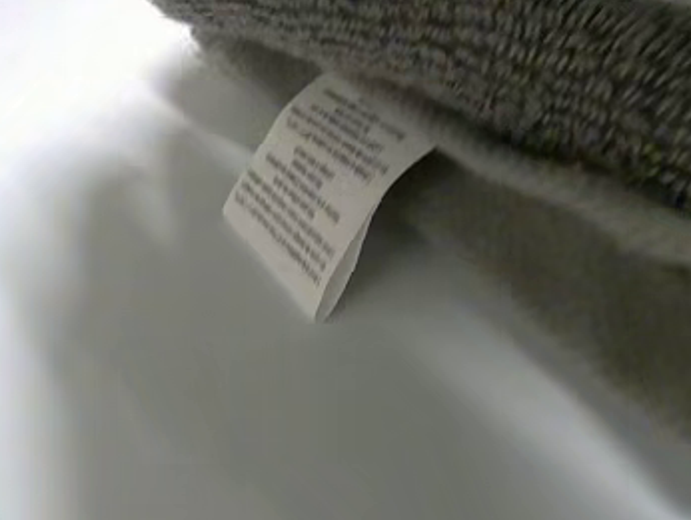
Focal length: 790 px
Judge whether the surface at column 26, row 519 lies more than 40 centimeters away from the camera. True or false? False.
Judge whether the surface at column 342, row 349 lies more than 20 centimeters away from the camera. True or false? True.
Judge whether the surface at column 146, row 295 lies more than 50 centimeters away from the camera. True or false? False.
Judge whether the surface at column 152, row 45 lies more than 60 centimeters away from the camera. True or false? False.
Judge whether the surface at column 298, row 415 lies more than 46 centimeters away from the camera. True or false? False.
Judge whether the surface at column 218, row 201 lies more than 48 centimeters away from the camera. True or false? False.
